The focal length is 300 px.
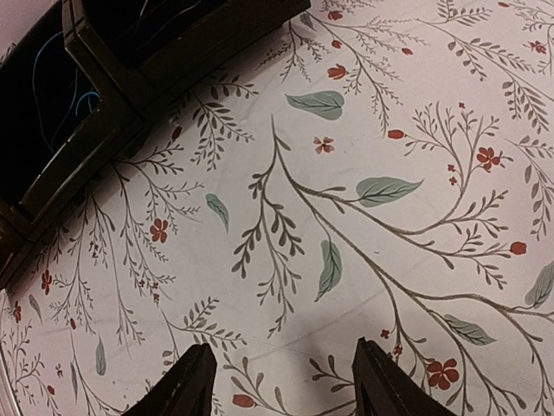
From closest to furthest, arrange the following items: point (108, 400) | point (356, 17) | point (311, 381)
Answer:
point (311, 381) < point (108, 400) < point (356, 17)

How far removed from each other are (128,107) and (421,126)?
15.8 centimetres

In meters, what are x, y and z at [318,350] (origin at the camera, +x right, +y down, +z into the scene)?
(0.018, 0.065, 0.121)

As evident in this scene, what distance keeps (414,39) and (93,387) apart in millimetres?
305

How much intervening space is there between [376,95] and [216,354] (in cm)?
15.8

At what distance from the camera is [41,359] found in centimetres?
15.9

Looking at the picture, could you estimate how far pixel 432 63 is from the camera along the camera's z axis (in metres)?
0.145

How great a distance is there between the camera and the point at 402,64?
14.9cm

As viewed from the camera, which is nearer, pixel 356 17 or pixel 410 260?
pixel 410 260

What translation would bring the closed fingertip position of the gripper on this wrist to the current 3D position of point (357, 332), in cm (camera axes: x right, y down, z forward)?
(3.3, 0.3, 2.6)

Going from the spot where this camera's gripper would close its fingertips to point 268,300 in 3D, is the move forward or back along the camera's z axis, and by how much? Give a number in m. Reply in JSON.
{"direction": "forward", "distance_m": 0.040}

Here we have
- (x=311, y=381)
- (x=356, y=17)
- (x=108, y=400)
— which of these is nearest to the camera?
(x=311, y=381)

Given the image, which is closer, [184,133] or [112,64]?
[112,64]

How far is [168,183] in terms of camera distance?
16.6cm

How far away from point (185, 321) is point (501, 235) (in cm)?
16.3

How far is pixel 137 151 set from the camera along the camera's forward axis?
7.13 inches

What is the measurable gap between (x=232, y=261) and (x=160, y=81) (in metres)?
0.104

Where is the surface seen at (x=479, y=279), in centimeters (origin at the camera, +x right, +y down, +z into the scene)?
(9.1, 3.3, 11.0)

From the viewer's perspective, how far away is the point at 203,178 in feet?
0.526

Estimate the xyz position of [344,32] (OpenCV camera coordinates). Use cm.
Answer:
(4.3, -11.3, 16.6)

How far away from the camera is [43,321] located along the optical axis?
0.167 metres

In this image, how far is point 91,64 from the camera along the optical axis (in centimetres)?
12.5

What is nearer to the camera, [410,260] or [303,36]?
[410,260]

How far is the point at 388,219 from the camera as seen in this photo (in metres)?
0.129

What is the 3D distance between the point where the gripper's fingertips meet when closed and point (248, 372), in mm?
44

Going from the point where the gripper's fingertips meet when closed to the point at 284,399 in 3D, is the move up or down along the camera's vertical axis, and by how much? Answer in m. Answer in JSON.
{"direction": "down", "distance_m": 0.037}

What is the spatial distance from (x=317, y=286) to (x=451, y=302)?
0.062 m
